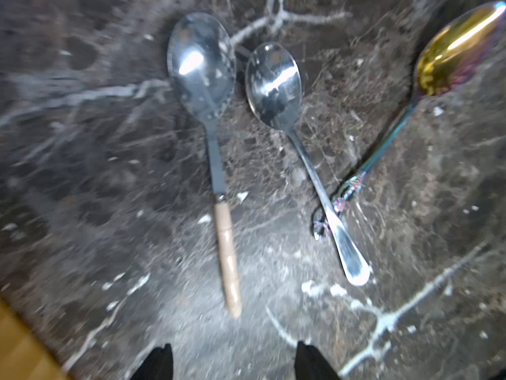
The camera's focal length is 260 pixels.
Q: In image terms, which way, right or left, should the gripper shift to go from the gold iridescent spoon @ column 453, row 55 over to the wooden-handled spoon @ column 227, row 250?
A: Left.
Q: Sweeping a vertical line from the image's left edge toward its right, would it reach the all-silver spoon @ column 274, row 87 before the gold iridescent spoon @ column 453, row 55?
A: Yes.
